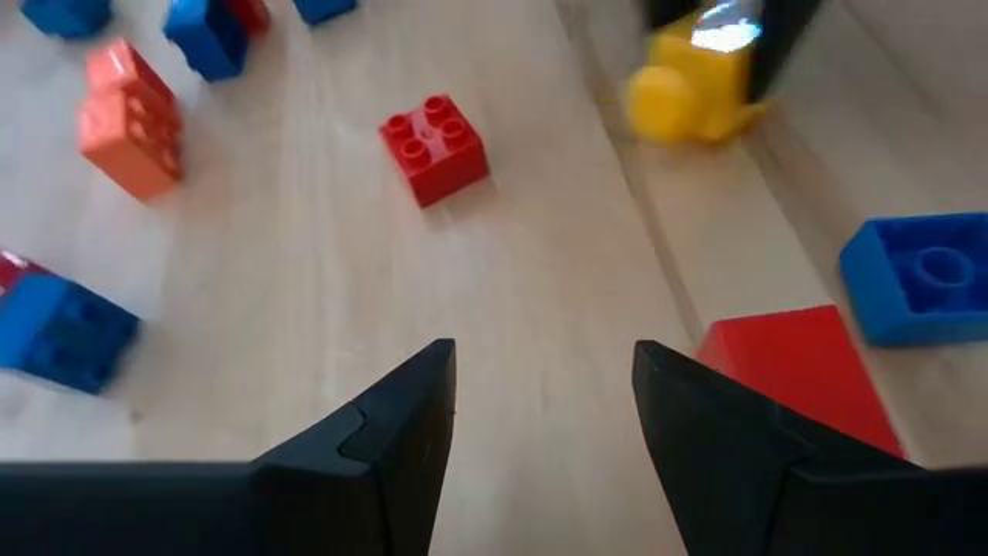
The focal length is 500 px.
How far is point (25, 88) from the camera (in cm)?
27.9
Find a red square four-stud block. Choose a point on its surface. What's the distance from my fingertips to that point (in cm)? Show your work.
Where the fingertips would meet: at (544, 370), depth: about 11.0 cm
Red square four-stud block: at (436, 147), depth: about 18.6 cm
Ahead = object depth - fingertip depth = 18.6 - 11.0 = 7.6 cm
Right of the fingertips: about -3.3 cm
Down from the fingertips: about -6.9 cm
Straight-line distance = sqrt(ahead^2 + right^2 + down^2) = sqrt(7.6^2 + (-3.3)^2 + (-6.9)^2) = 10.8 cm
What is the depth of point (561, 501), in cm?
14.0
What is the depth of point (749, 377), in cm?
11.8
